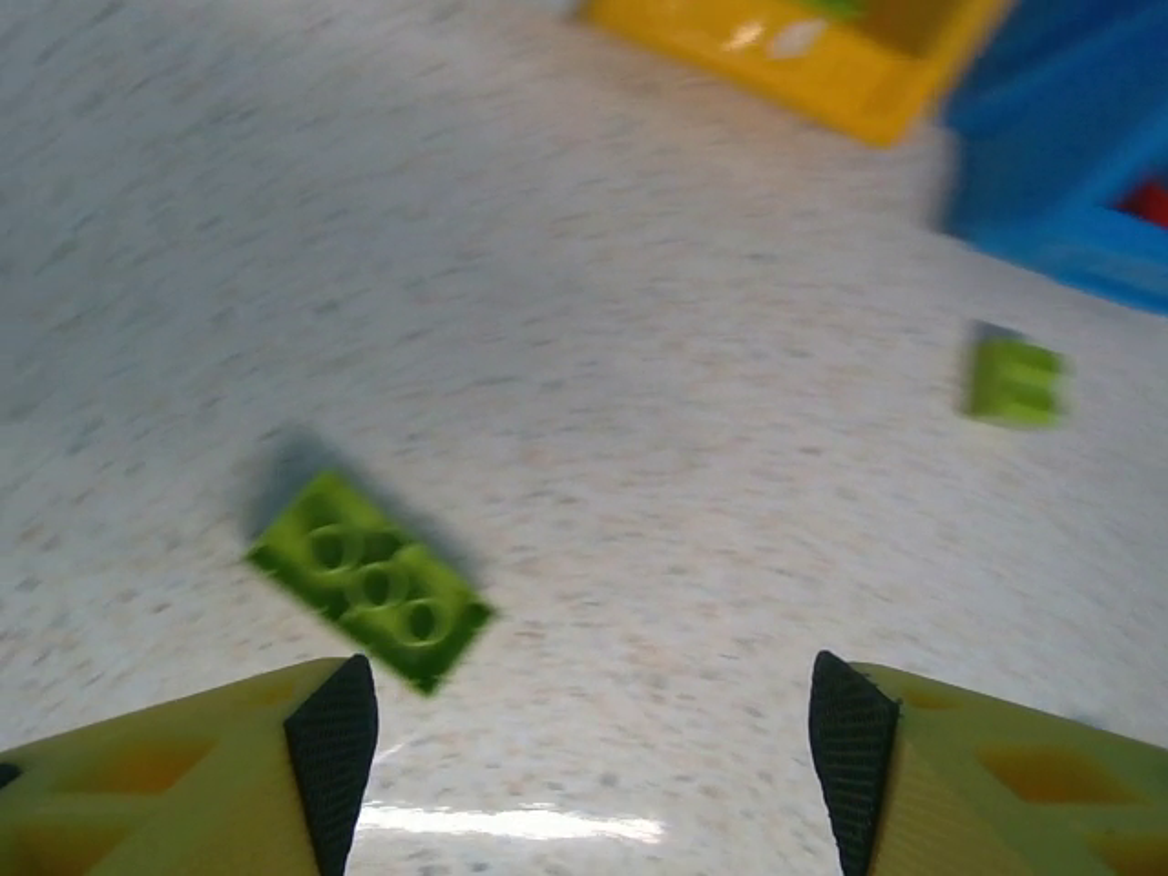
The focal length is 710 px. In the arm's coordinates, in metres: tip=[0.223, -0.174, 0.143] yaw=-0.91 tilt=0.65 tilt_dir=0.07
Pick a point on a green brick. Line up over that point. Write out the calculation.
Green brick: pixel (371, 579)
Spot straight below the gripper: (437, 580)
Error right in the image ≈ -0.017 m
Error up in the image ≈ 0.001 m
Image right, in the arm's axes = (cos(yaw), sin(yaw)) = (cos(-0.91), sin(-0.91)) = (0.614, -0.790)
Image up, in the arm's axes = (-sin(yaw), cos(yaw)) = (0.790, 0.614)
Move = error right × image right + error up × image up = -0.017 × (0.614, -0.790) + 0.001 × (0.790, 0.614) = (-0.010, 0.014) m
Goal = tip + move = (0.223, -0.174) + (-0.010, 0.014) = (0.213, -0.160) m
Length of the move = √((-0.010)² + 0.014²) = 0.017 m
Lined up before moving (within 0.02 m)? 0.017 < 0.02, so yes
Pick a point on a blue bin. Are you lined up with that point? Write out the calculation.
Blue bin: pixel (1055, 114)
Spot straight below the gripper: (437, 580)
Error right in the image ≈ 0.211 m
Error up in the image ≈ 0.159 m
Image right, in the arm's axes = (cos(yaw), sin(yaw)) = (cos(-0.91), sin(-0.91)) = (0.614, -0.790)
Image up, in the arm's axes = (-sin(yaw), cos(yaw)) = (0.790, 0.614)
Move = error right × image right + error up × image up = 0.211 × (0.614, -0.790) + 0.159 × (0.790, 0.614) = (0.255, -0.069) m
Goal = tip + move = (0.223, -0.174) + (0.255, -0.069) = (0.478, -0.243) m
Length of the move = √(0.255² + (-0.069)²) = 0.264 m
Lined up (within 0.02 m)? 0.264 ≥ 0.02, so no
